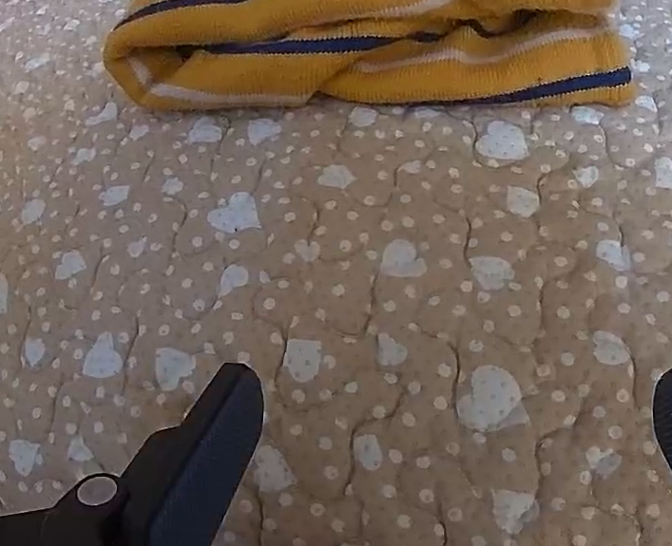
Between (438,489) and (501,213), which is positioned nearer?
(438,489)

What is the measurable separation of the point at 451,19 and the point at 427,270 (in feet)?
0.303

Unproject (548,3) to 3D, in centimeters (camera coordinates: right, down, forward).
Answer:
(6.5, -8.5, 16.1)

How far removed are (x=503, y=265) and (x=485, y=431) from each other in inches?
1.96

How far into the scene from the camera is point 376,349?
0.153m

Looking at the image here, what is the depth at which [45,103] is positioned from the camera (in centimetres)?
25.4

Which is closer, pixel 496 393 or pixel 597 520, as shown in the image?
pixel 597 520

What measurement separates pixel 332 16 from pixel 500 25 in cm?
6.1

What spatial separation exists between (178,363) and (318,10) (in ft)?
0.397

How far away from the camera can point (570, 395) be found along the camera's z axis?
5.37 inches

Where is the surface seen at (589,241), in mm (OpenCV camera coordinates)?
(74, -8, 159)

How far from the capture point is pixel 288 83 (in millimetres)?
197

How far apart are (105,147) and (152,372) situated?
0.354 feet

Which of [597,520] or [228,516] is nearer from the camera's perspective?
[597,520]

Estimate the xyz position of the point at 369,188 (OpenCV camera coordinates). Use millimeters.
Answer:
(10, -27, 185)

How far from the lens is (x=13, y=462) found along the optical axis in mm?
155

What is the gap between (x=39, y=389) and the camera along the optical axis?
0.538 ft

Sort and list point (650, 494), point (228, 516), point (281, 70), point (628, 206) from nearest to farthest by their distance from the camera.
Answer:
point (650, 494), point (228, 516), point (628, 206), point (281, 70)

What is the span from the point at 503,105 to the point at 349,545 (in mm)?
156

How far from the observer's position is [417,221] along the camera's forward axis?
17.4 centimetres

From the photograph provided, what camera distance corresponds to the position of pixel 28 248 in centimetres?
19.4

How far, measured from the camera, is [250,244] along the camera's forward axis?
17.9 centimetres

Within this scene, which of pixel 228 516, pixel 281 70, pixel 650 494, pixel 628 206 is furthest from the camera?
pixel 281 70
